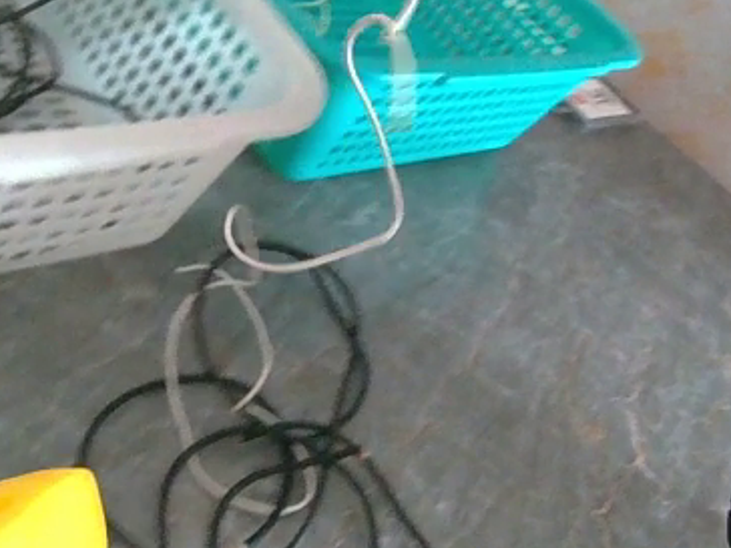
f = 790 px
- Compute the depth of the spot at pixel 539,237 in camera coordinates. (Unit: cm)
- about 48.6 centimetres
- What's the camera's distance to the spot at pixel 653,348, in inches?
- about 18.0 inches
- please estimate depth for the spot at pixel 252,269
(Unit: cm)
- about 37.4 centimetres
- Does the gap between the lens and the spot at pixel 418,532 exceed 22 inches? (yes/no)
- no
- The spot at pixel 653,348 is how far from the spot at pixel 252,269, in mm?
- about 241 millimetres
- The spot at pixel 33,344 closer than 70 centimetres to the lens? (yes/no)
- yes
